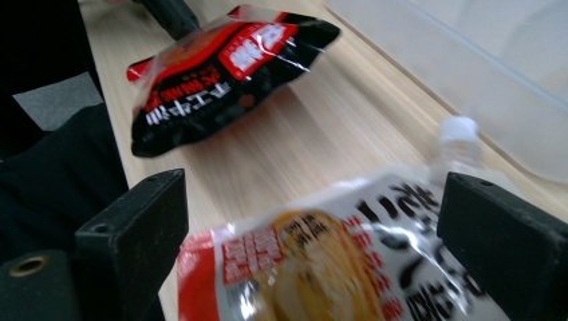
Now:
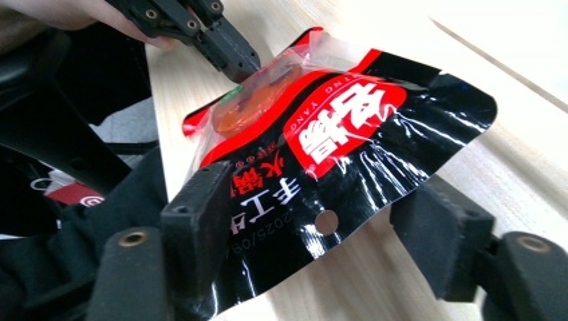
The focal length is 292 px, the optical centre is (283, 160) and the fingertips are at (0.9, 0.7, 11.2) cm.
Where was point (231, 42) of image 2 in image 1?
[175, 4]
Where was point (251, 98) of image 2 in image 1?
[193, 42]
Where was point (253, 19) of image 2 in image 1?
out of view
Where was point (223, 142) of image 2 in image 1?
[171, 68]
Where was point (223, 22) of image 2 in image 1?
out of view
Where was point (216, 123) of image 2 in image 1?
[165, 62]
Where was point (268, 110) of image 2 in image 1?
[207, 46]
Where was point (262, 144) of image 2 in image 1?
[202, 66]
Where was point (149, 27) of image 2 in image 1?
out of view
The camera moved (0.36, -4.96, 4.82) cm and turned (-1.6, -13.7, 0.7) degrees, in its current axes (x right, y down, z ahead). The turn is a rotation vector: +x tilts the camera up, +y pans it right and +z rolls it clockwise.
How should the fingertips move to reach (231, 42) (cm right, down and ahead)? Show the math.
Match in image 1: (175, 4)
Lens distortion: small
With the camera's turn undone = (175, 4) rotated by (1.6, 13.7, -0.7) degrees = (246, 4)
Parallax in y = 4 - 42 = -38 px
Pixels from centre = 4 - 160 = -156 px
Depth = (focal length * move down - pixels from centre * move ahead) / parallax = (292 * (-4.96) - (-156) * 4.82) / (-38) = (-1448.32 - (-751.92)) / (-38) = -696.4 / (-38) = 18.3 cm
Right of the camera = (x - centre x) * depth / focal length = (231 - 283) * 18.3 / 292 = -3.3 cm
Down from the camera = (y - centre y) * depth / focal length = (42 - 160) * 18.3 / 292 = -7.4 cm
From the fingertips = (right, down, depth) - fingertips = (-3.3, -7.4, 18.3) - (0.9, 0.7, 11.2) = (-4.2, -8.1, 7.1) cm
Would closing now pinch that exact spot? no
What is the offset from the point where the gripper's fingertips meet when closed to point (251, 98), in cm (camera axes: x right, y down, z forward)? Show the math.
Match in image 1: (193, 42)
Lens distortion: small
With the camera's turn undone = (193, 42) rotated by (1.6, 13.7, -0.7) degrees = (263, 38)
Parallax in y = 38 - 98 = -60 px
Pixels from centre = 38 - 160 = -122 px
Depth = (focal length * move down - pixels from centre * move ahead) / parallax = (292 * (-4.96) - (-122) * 4.82) / (-60) = (-1448.32 - (-588.04)) / (-60) = -860.28 / (-60) = 14.3 cm
Right of the camera = (x - centre x) * depth / focal length = (251 - 283) * 14.3 / 292 = -1.6 cm
Down from the camera = (y - centre y) * depth / focal length = (98 - 160) * 14.3 / 292 = -3.0 cm
From the fingertips = (right, down, depth) - fingertips = (-1.6, -3.0, 14.3) - (0.9, 0.7, 11.2) = (-2.5, -3.7, 3.1) cm
Would closing now pinch that exact spot? no
